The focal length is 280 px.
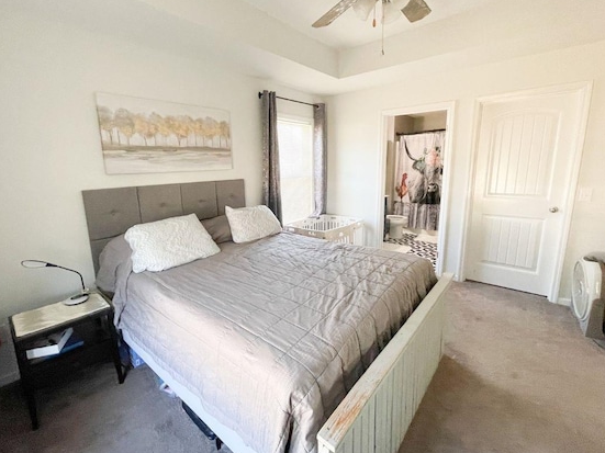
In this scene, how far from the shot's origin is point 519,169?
304 centimetres

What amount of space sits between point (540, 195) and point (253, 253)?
9.77ft

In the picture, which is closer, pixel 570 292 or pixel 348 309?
pixel 348 309

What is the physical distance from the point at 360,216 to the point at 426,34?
7.45ft

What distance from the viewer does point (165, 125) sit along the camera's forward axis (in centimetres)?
231

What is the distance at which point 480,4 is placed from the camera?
222cm

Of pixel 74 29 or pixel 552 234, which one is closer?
pixel 74 29

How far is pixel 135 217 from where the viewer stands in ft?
7.30

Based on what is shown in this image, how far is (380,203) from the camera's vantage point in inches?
154

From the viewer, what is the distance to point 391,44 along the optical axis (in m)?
2.69

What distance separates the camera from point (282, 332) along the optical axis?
47.6 inches

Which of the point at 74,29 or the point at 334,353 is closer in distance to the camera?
the point at 334,353

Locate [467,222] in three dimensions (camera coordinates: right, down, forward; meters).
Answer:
(1.88, -0.06, 3.30)

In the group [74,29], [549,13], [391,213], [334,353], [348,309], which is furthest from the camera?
[391,213]

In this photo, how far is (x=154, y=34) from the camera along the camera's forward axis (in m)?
1.89

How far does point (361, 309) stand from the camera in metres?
1.40

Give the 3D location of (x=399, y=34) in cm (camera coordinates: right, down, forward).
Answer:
(92, -186, 263)

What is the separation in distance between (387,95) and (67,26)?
3.22 meters

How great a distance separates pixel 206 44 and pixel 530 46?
9.06 ft

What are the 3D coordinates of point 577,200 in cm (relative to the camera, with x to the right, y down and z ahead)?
(254, -26, 273)

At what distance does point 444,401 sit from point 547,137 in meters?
2.71

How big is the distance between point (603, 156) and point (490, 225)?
42.3 inches

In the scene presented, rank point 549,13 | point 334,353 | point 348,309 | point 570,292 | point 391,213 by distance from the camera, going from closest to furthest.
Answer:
point 334,353, point 348,309, point 549,13, point 570,292, point 391,213
